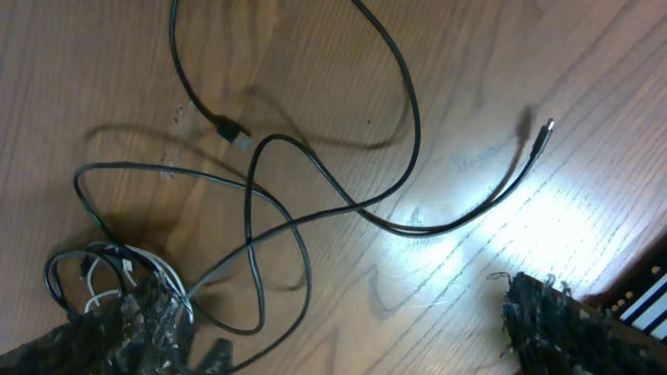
- shift to point the gripper at the small plug seen at (547, 128) (centimeters; count left and up as positive): [-17.2, 0.2]
- the small plug seen at (547, 128) depth from viewpoint (centimeters): 26.7
